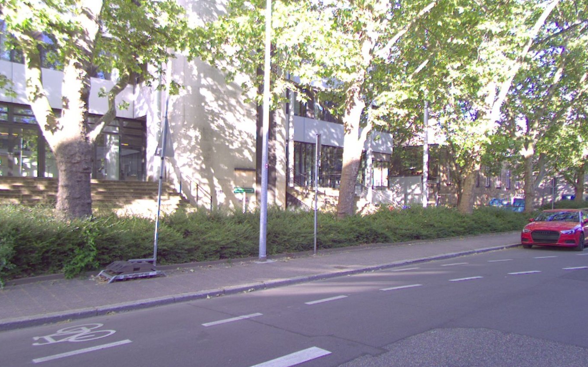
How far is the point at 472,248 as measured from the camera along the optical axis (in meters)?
14.5

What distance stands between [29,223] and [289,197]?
17.2 m

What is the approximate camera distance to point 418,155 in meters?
44.9

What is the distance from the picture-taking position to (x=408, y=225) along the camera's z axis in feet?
52.1

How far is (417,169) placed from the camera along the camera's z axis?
2031 inches

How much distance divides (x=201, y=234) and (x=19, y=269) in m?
3.99

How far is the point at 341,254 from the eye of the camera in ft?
38.8

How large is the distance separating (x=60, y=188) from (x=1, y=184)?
7285 mm

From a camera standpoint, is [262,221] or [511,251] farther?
[511,251]

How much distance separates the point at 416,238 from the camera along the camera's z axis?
16028 millimetres

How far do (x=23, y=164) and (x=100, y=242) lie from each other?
16770 mm

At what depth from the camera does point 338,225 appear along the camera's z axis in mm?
13505

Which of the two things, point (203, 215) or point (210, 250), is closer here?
point (210, 250)

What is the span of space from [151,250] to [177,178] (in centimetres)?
1049

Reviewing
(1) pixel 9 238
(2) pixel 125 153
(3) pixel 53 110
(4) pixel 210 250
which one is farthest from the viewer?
(2) pixel 125 153

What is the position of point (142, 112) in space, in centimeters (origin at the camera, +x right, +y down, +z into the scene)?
(-749, -338, 2084)

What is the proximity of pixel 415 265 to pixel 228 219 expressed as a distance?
4.90 metres

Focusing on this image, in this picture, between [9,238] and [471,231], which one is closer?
[9,238]

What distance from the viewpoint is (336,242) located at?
1283 cm

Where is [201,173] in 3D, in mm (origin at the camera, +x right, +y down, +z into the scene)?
(-4142, -440, 18896)

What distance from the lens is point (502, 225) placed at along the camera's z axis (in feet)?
70.1

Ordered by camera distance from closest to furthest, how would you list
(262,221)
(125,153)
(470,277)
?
(470,277), (262,221), (125,153)

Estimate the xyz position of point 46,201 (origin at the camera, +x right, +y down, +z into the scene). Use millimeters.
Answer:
(-5350, 372, 8844)
